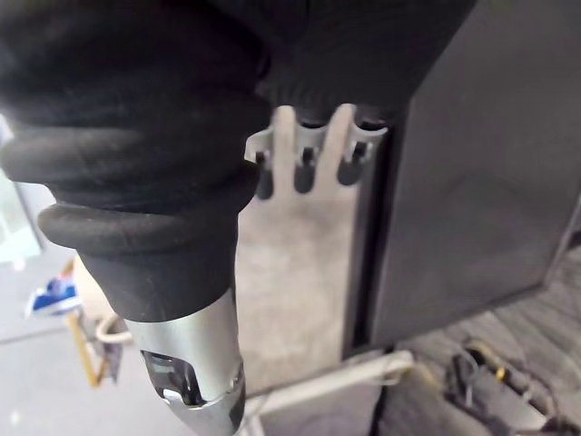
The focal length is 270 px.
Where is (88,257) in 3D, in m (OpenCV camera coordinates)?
(-0.044, 0.007, 0.061)

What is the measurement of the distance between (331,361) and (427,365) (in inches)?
31.02

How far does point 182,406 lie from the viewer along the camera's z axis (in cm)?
8.6

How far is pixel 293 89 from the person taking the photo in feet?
0.242

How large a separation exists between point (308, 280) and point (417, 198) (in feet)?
0.472

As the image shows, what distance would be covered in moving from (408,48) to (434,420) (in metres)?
1.240

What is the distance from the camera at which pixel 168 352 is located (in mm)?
76

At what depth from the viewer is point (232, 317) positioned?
8.4cm

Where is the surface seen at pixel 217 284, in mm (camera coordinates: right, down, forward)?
(-18, 15, 73)

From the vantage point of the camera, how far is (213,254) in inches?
2.67

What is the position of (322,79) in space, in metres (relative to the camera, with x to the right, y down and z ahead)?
(0.010, -0.038, 0.070)

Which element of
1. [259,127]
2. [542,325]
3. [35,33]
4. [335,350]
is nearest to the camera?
[35,33]

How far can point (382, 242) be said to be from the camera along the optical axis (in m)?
0.295

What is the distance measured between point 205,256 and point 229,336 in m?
0.032

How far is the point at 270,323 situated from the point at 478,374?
75.1 centimetres

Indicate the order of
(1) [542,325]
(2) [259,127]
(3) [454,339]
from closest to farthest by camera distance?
1. (2) [259,127]
2. (1) [542,325]
3. (3) [454,339]

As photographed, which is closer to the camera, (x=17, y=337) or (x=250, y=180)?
(x=250, y=180)

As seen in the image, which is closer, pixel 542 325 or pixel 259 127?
pixel 259 127

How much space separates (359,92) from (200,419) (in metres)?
0.114

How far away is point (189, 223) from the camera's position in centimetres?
5.9

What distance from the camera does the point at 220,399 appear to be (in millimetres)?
89

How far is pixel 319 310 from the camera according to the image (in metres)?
0.301

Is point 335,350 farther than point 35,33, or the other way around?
point 335,350
